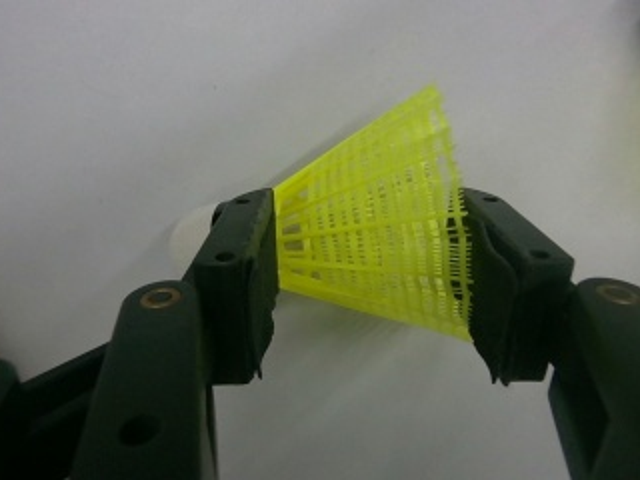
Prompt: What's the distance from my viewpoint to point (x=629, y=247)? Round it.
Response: 14 centimeters.

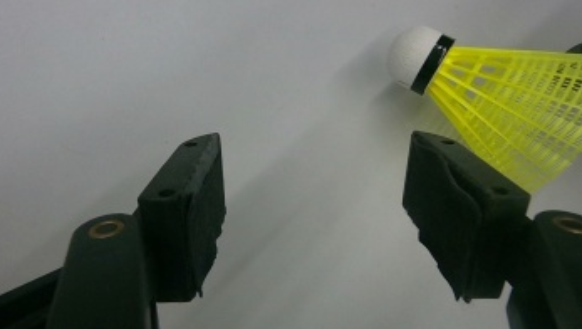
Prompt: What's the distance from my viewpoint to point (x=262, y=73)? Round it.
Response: 18 centimeters.

